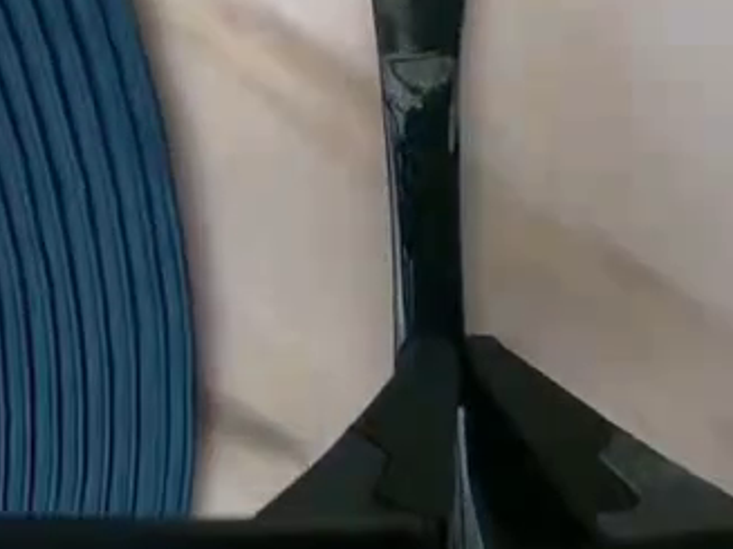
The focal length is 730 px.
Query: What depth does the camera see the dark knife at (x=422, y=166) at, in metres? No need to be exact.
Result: About 0.10 metres from the camera.
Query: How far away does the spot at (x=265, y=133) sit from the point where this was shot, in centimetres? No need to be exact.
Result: 11 centimetres or so.
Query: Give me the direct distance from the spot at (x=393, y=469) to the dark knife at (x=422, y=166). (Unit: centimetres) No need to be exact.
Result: They're about 5 centimetres apart.
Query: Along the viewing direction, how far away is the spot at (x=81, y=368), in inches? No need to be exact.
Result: I'd say 5 inches.
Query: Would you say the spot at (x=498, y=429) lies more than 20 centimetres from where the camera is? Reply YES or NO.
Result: NO
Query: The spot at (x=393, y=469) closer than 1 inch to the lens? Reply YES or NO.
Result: NO
